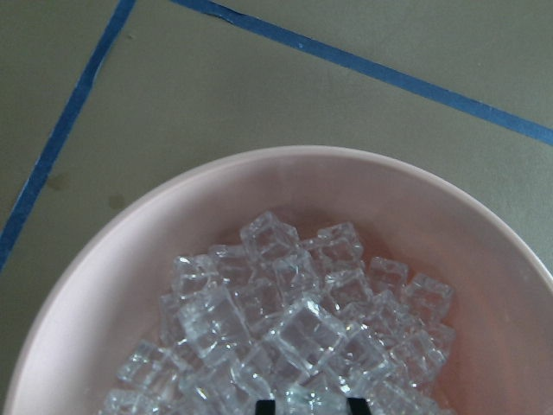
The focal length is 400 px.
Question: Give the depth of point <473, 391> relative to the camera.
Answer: 187 millimetres

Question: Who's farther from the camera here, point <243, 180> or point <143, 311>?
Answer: point <143, 311>

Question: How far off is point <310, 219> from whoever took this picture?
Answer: 197 millimetres

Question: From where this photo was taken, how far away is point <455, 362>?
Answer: 194 millimetres

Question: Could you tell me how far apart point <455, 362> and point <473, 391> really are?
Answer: 14 millimetres

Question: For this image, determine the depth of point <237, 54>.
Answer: 254 millimetres

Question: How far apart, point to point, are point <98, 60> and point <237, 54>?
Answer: 87 millimetres

